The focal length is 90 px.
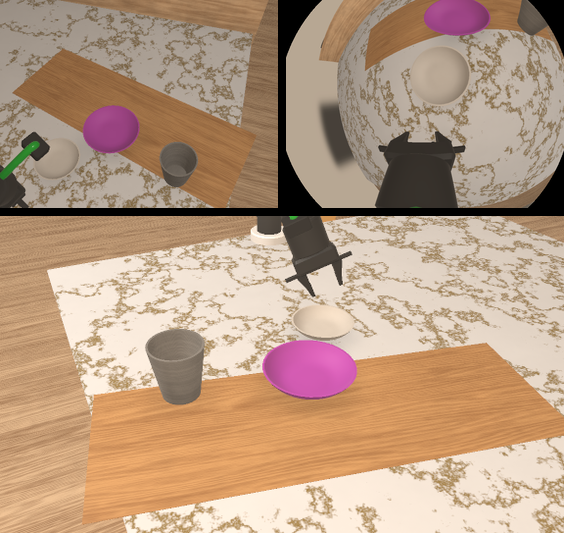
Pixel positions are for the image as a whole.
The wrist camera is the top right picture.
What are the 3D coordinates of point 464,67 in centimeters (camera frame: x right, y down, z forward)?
(6.5, -6.0, 13.1)

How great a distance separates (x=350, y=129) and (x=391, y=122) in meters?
0.403

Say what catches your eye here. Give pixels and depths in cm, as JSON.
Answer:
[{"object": "bowl", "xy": [457, 17], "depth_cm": 12.7}]

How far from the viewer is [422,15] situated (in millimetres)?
163

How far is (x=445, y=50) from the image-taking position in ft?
0.456

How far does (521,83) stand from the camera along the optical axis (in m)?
0.098

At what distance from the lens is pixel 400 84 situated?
203 mm

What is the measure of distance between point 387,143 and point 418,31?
32.0 cm

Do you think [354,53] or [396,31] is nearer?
[396,31]

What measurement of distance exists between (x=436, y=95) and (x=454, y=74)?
0.047 m

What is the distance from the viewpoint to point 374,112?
10.00 inches

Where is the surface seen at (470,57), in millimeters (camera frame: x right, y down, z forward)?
(82, -84, 137)

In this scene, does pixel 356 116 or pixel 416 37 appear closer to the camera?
pixel 416 37

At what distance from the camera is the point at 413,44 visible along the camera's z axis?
181 millimetres

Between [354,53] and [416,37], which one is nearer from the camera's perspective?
[416,37]

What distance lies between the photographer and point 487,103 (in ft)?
0.436

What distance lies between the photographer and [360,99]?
29.3cm

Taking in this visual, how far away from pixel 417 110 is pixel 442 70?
95 mm
